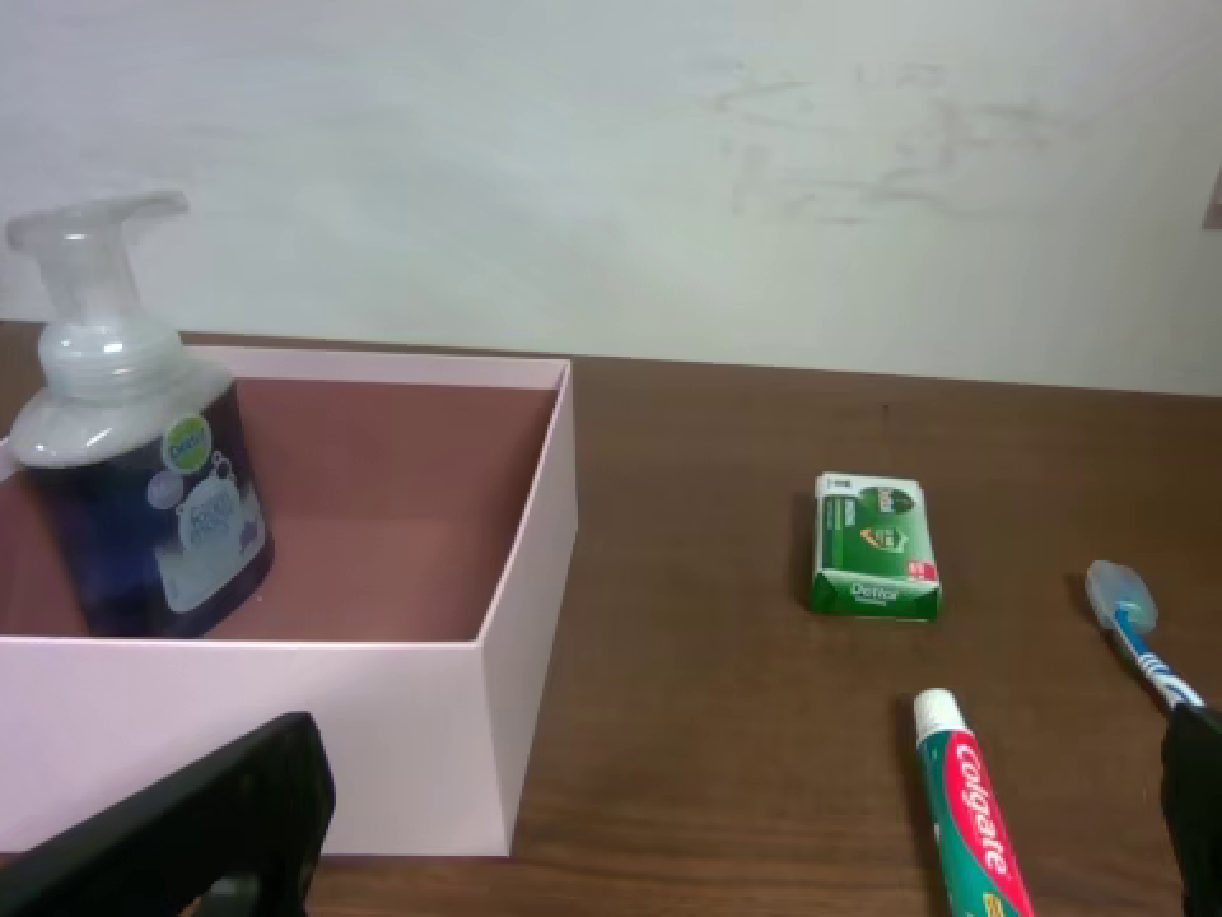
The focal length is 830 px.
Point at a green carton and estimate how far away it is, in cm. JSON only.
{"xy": [871, 548], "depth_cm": 38.0}
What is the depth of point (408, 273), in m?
0.602
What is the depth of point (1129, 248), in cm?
58.5
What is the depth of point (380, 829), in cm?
24.9
